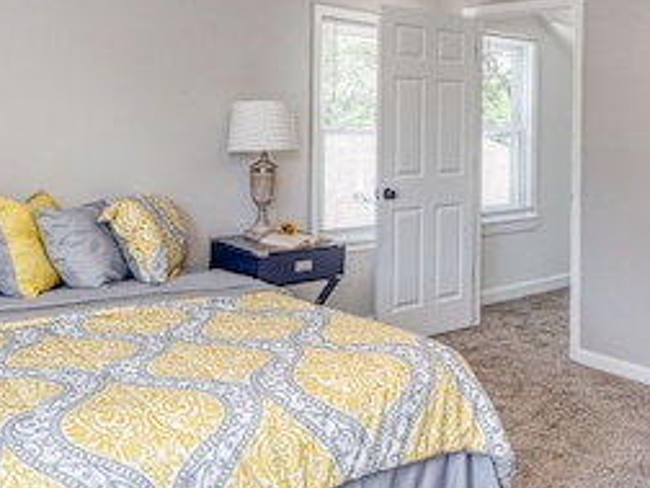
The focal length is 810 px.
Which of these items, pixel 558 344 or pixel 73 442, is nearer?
pixel 73 442

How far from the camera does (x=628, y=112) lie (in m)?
4.31

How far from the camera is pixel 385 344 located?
2.70 metres

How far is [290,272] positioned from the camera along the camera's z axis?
416 centimetres

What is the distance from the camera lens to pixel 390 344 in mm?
2699

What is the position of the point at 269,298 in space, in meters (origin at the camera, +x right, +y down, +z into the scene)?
(-0.20, 0.20, 3.34)

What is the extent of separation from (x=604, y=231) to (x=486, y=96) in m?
1.94

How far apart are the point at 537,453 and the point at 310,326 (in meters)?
1.24

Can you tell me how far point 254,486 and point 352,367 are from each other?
0.46 m

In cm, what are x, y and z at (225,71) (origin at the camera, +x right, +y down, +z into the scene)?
(-53, -95, 441)

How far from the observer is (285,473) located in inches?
88.9

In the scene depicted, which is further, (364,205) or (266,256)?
(364,205)

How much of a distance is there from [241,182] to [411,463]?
7.67ft

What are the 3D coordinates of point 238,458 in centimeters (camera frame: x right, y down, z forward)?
(-20, 53, 219)

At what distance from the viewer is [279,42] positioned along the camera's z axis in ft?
15.0

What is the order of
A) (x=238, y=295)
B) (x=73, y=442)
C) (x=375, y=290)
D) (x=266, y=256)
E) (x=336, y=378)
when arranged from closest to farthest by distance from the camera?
(x=73, y=442)
(x=336, y=378)
(x=238, y=295)
(x=266, y=256)
(x=375, y=290)

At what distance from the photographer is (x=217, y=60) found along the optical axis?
4.38m

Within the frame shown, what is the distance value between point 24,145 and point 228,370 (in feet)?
6.38

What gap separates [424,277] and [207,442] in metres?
3.09

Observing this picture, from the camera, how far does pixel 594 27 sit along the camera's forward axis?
439cm

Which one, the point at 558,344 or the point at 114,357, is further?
the point at 558,344

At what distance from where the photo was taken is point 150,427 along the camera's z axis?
2.15 m

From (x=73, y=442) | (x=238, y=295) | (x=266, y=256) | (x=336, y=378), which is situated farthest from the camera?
(x=266, y=256)
